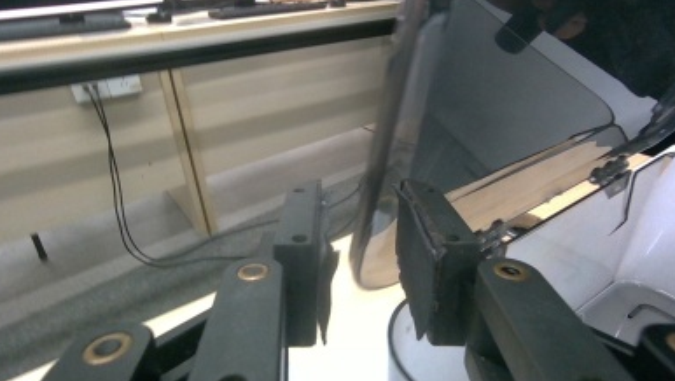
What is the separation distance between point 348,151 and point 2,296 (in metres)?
1.55

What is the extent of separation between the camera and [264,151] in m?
1.45

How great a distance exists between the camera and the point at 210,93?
122.9 cm

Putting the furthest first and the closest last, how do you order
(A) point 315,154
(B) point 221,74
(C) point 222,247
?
1. (A) point 315,154
2. (C) point 222,247
3. (B) point 221,74

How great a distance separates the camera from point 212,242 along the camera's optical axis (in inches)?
55.46

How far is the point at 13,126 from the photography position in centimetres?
93.3

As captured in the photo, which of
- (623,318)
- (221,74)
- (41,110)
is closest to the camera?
(623,318)

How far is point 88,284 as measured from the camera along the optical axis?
48.85 inches

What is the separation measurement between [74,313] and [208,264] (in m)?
0.42

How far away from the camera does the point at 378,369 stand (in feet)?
0.69

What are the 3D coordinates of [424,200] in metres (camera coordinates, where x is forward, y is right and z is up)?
(0.093, 0.021, -0.002)

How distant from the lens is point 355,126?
1.66 meters

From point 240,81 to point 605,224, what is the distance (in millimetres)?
1226

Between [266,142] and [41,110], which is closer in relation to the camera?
[41,110]

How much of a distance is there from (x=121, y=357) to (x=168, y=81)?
1228 millimetres

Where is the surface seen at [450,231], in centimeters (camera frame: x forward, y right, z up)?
(7.9, 2.3, -0.8)

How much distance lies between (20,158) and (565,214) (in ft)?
4.06

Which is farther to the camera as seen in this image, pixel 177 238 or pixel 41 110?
pixel 177 238

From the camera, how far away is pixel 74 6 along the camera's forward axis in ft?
3.90

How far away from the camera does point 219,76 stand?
1223 millimetres

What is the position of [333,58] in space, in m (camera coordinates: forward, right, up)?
(1.442, -0.018, 0.503)

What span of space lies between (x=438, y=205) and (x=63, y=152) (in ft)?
4.01
